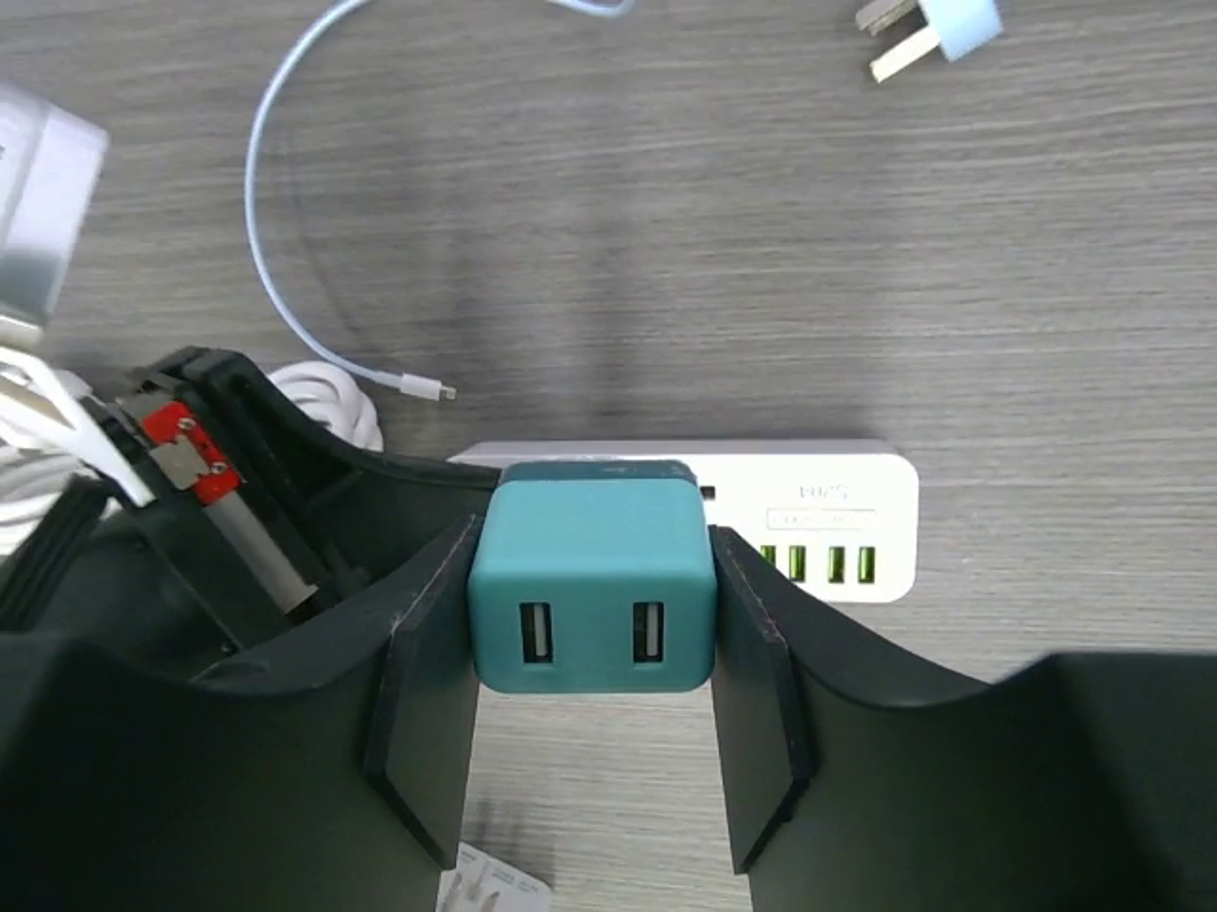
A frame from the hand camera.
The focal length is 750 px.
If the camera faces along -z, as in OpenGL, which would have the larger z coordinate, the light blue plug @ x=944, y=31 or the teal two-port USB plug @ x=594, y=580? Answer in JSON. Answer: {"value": "the teal two-port USB plug"}
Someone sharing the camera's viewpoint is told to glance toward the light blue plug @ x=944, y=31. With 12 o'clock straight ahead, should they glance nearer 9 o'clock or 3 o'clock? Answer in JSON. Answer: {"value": "3 o'clock"}
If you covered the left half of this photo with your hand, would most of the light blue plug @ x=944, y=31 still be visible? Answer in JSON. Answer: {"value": "yes"}
